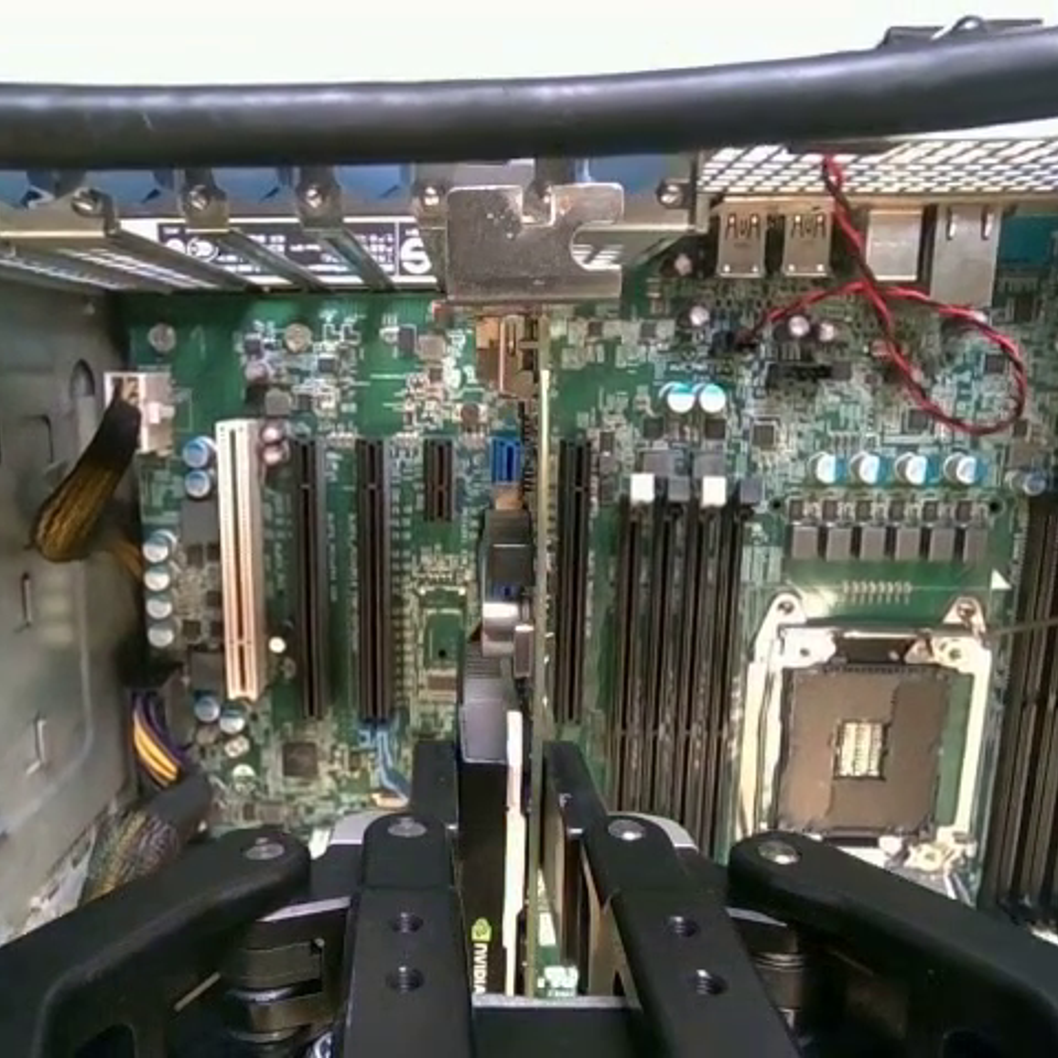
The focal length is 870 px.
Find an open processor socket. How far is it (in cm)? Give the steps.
Pixel: (876, 750)
Edge pixels: (744, 730), (982, 747)
Size in pixels = √((982 − 744)² + (747 − 730)²) = 239 px
True size ≈ 7.7 cm
Distance = focal length × true size ÷ size in pixels = 870 × 7.7 ÷ 239 = 28.0 cm
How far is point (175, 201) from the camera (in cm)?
15.0
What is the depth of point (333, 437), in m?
0.268
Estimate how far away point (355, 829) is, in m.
0.118
